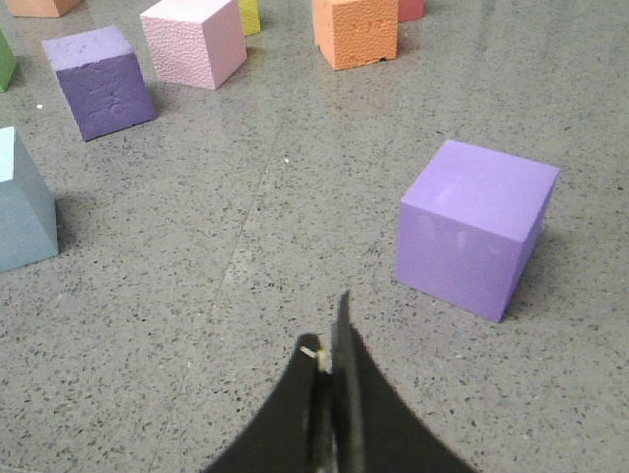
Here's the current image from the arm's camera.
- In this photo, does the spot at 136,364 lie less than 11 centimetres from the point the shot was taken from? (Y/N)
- N
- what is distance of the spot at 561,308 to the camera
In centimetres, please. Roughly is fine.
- Looks like 27 centimetres.
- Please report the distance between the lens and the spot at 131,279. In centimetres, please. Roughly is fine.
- Looks like 31 centimetres.
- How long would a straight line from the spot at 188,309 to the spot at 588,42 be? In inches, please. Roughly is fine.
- About 17 inches.
